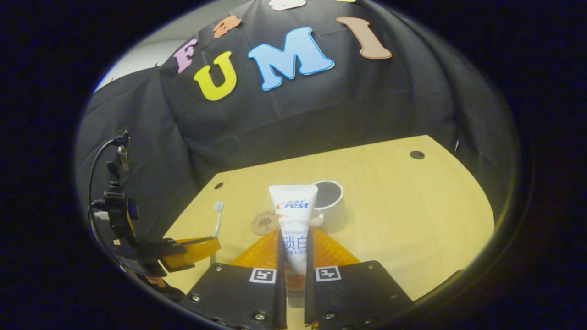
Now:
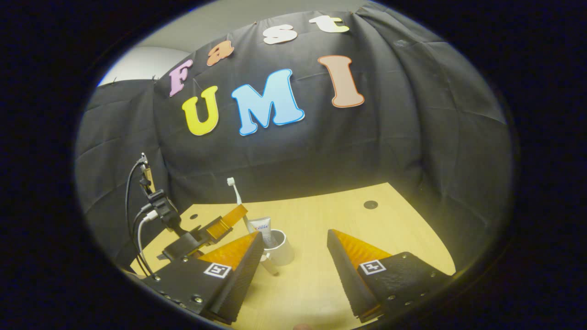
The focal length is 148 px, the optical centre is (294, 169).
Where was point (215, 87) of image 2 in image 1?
[228, 52]
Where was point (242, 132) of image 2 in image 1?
[265, 87]
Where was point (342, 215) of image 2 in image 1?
[391, 164]
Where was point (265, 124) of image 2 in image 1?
[290, 76]
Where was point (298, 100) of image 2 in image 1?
[324, 51]
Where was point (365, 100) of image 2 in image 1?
[392, 55]
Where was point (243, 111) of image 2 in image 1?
[264, 67]
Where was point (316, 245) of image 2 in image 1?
[370, 198]
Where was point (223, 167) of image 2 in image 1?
[247, 127]
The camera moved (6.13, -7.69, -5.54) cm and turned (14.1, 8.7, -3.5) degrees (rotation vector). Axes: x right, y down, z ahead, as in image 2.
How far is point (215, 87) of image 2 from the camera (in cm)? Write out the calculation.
In image 1: (228, 52)
Lens distortion: too large to triangulate
Estimated depth ≈ 67.3 cm
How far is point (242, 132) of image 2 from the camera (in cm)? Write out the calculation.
In image 1: (265, 87)
Lens distortion: too large to triangulate
Estimated depth ≈ 71.0 cm
